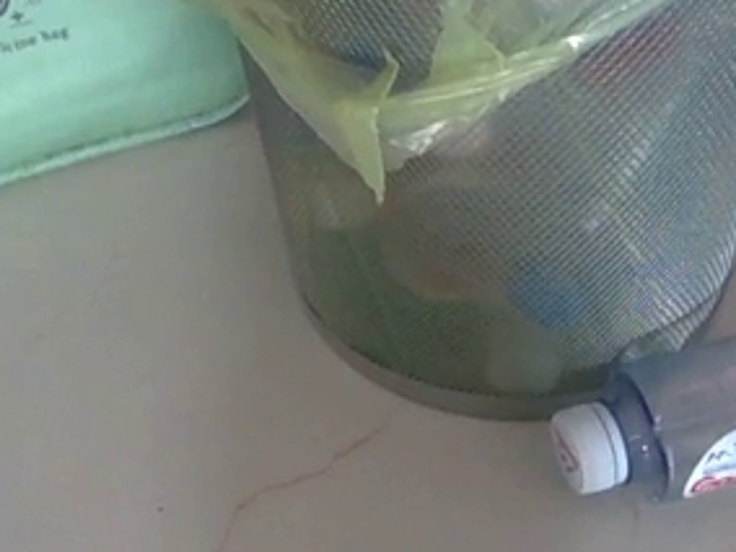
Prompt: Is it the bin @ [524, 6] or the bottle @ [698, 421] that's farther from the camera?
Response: The bottle, it's more distant.

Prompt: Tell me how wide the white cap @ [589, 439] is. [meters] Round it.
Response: Best guess: 0.03 meters.

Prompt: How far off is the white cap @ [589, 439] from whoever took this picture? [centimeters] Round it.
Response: I'd estimate 38 centimeters.

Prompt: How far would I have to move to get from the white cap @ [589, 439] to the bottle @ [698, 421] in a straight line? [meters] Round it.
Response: Close to 0.04 meters.

